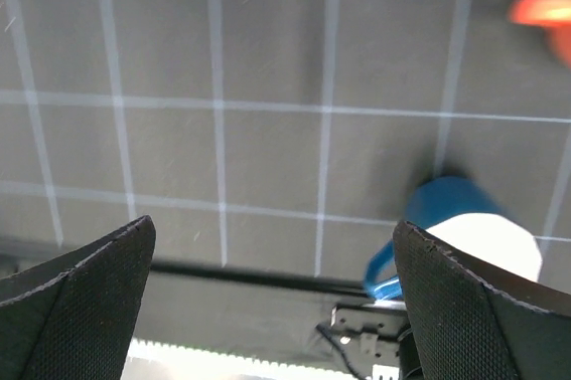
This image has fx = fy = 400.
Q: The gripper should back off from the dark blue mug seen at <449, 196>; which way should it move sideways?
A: left
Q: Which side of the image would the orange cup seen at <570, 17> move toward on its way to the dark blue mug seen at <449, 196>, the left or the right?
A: left
